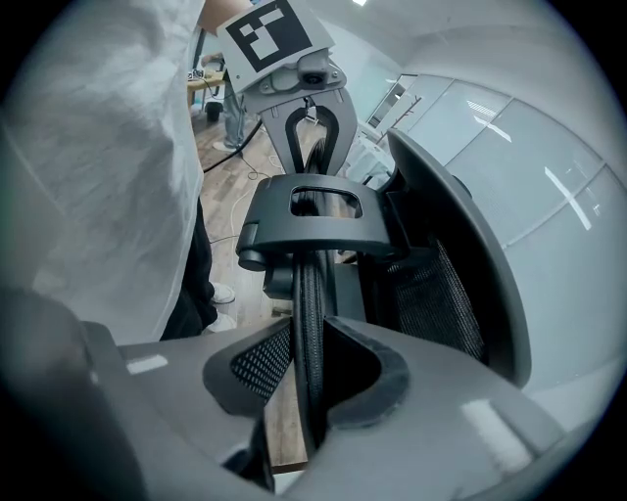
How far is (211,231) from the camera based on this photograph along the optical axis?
0.957 meters

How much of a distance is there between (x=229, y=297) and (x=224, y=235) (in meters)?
0.467

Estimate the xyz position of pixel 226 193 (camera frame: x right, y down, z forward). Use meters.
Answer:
(-0.751, -0.475, 1.159)

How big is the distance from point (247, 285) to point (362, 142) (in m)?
1.730

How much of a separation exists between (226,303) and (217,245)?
410 mm

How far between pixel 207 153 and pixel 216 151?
103 millimetres

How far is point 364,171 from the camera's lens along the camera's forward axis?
4.513 ft

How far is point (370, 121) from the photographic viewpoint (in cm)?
303.7

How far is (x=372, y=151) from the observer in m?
1.302

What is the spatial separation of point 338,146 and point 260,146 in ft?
6.977

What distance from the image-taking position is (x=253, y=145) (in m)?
1.667

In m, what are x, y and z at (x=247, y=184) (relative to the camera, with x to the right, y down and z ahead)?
(-0.629, -0.609, 1.311)

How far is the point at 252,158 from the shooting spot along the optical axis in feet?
5.020

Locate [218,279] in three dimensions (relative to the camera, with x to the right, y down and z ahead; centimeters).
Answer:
(-59.4, 20.6, 84.6)

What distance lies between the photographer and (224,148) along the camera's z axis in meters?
1.347

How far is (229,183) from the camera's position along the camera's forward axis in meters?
1.220

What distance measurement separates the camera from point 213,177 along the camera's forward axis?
1163 millimetres

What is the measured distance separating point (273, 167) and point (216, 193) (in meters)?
0.777
